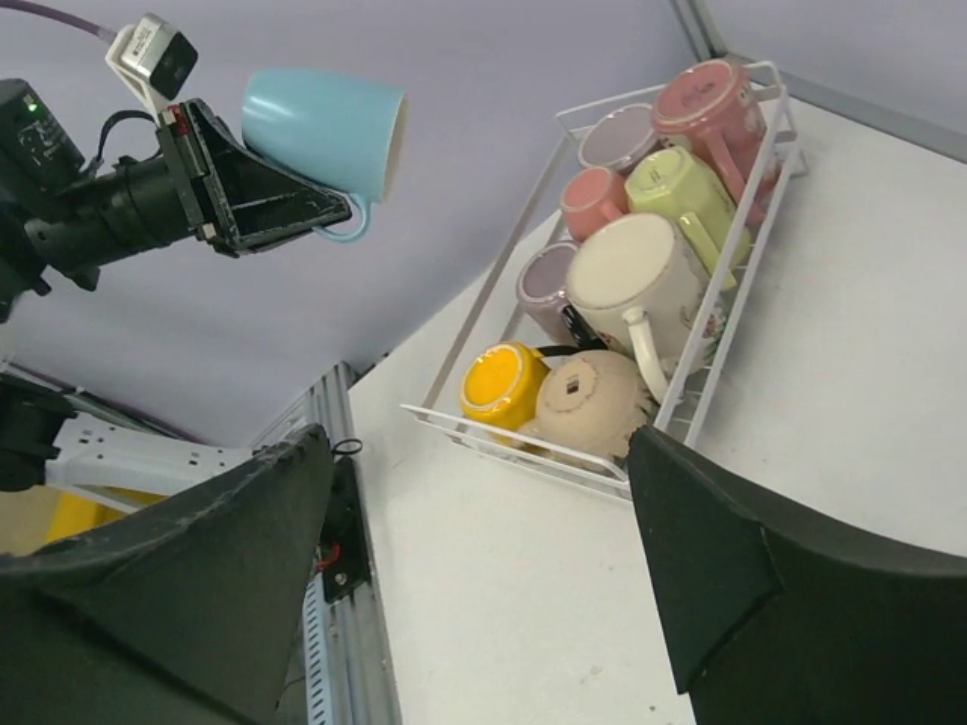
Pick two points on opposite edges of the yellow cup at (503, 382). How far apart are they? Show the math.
Real size ~ 7.7 cm
Opposite edges: (489, 424), (517, 344)
Size in pixels = sqrt((517 - 489)**2 + (424 - 344)**2) = 85 px
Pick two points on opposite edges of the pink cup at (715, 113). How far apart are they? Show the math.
Real size ~ 10.3 cm
Opposite edges: (675, 78), (758, 151)
Size in pixels = sqrt((758 - 675)**2 + (151 - 78)**2) = 111 px
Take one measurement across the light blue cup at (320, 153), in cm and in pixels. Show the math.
Real size ~ 10.4 cm
Opposite edges: (243, 139), (396, 167)
Size in pixels = sqrt((396 - 243)**2 + (167 - 139)**2) = 156 px
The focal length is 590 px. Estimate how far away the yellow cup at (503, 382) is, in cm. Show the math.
Distance = focal length * real size / size in pixels = 590 * 7.7 / 85 = 53.4 cm
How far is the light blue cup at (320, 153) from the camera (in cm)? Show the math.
Distance = focal length * real size / size in pixels = 590 * 10.4 / 156 = 39.3 cm
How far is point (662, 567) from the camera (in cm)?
12.2
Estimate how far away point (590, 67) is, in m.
0.810
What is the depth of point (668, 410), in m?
0.441
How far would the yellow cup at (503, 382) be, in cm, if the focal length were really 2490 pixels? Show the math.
Distance = focal length * real size / size in pixels = 2490 * 7.7 / 85 = 225.6 cm
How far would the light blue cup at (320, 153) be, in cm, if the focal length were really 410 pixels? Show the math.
Distance = focal length * real size / size in pixels = 410 * 10.4 / 156 = 27.3 cm
